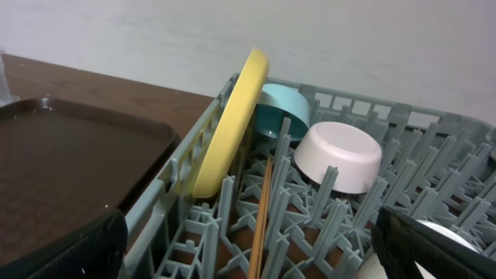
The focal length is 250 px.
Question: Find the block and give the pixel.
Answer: no block visible

Question: Along the direction of approach, how far does the pink bowl at pixel column 340, row 158 lie ahead of the tips in cm? Leave out the unit.
Answer: 19.4

Question: Find the yellow plate and give the pixel.
Answer: column 232, row 123

Question: At which pixel can you see the chopsticks, and how far away, in cm?
Answer: column 260, row 217, 27.9cm

